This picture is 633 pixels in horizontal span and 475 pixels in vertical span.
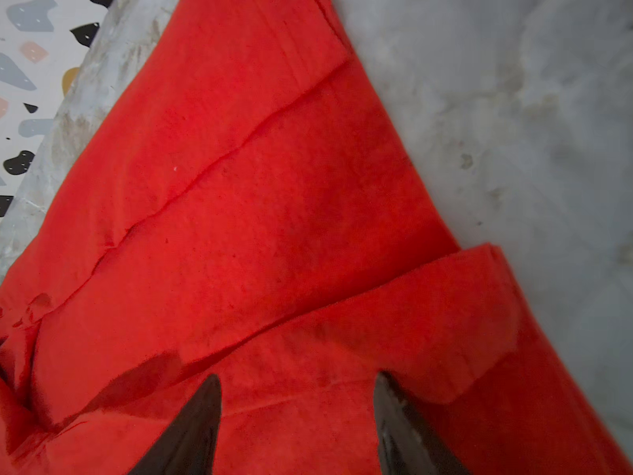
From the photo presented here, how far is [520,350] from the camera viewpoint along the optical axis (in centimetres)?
8.5

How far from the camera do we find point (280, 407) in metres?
0.117

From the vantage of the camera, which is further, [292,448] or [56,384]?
[56,384]

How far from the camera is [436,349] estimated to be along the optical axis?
8.8 centimetres

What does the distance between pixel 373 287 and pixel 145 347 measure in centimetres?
15.7

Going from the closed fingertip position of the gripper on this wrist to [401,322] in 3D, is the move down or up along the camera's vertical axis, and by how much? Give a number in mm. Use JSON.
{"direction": "up", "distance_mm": 22}

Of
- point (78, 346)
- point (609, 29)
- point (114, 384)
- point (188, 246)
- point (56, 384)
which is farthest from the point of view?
point (56, 384)

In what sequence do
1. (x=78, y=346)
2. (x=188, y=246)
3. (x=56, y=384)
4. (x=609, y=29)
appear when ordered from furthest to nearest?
(x=56, y=384), (x=78, y=346), (x=188, y=246), (x=609, y=29)

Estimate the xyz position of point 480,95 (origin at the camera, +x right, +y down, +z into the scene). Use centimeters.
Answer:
(5.3, -4.3, 9.1)

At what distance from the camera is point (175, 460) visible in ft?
0.194

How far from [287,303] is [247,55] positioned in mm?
110

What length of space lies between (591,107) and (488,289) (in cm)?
5.5

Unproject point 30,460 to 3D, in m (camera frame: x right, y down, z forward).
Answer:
(-0.260, 0.189, 0.224)

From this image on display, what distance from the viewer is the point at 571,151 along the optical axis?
3.20 inches

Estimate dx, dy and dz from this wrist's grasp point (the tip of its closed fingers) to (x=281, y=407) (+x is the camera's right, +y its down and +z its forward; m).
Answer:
(-0.008, 0.021, 0.023)

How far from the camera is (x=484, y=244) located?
0.291ft

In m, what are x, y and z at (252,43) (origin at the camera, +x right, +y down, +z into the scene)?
(-0.030, -0.084, 0.121)

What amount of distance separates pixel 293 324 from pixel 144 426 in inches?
5.37

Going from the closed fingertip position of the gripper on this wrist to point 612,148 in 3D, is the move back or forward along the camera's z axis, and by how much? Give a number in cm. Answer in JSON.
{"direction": "back", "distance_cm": 1.7}

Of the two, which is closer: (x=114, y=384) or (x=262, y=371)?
(x=262, y=371)

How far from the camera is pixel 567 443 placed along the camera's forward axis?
0.263ft

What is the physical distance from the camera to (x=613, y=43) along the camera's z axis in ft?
0.255

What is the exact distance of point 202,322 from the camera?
0.144m

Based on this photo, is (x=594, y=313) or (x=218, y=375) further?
(x=218, y=375)

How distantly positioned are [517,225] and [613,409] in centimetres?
5.0

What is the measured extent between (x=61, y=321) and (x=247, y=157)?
248 mm

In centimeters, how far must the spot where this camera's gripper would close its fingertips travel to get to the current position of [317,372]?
1.6
